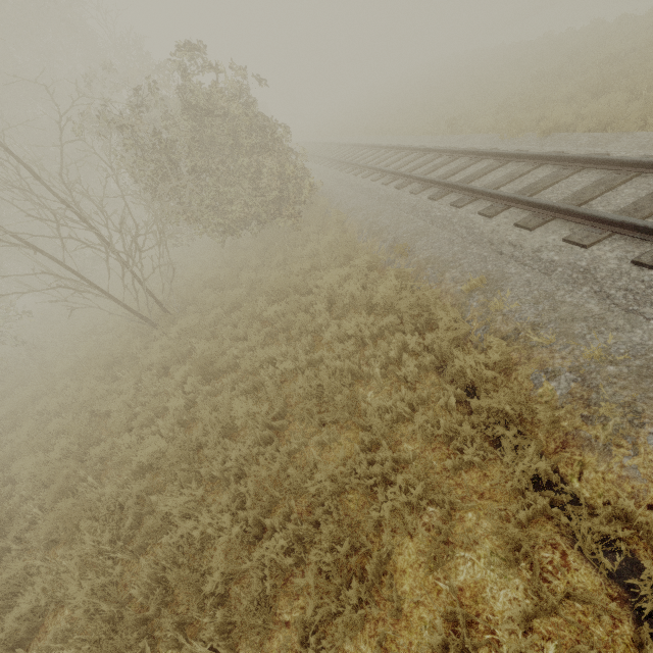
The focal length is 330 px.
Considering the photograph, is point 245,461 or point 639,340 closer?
point 639,340

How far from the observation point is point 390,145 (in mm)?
13430

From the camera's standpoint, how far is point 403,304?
18.4 ft

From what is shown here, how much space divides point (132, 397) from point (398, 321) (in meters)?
5.96

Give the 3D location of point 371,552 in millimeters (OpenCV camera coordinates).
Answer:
(471, 2344, 3387)

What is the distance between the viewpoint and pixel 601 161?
5.81 meters

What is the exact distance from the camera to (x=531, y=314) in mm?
4238

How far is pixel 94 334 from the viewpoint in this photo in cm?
1185

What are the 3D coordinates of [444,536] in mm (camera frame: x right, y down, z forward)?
(1142, 2032, 3164)

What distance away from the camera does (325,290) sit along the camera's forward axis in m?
7.21

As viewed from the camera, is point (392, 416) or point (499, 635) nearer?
point (499, 635)

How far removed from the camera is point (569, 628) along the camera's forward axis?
2484mm

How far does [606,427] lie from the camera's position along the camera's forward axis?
3.08 metres

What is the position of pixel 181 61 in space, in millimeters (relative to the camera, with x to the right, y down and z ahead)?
(-4050, -7374, 9094)

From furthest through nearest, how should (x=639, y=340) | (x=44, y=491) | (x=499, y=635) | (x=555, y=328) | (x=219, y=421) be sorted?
1. (x=44, y=491)
2. (x=219, y=421)
3. (x=555, y=328)
4. (x=639, y=340)
5. (x=499, y=635)

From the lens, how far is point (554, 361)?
3695 millimetres

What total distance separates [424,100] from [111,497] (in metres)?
26.4

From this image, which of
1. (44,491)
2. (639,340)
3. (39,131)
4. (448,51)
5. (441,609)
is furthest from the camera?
(448,51)

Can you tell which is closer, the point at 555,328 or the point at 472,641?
the point at 472,641

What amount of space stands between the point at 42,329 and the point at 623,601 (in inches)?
836

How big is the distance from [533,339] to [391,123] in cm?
2061

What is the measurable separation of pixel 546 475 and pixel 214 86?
488 inches

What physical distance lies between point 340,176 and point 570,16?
34547 millimetres
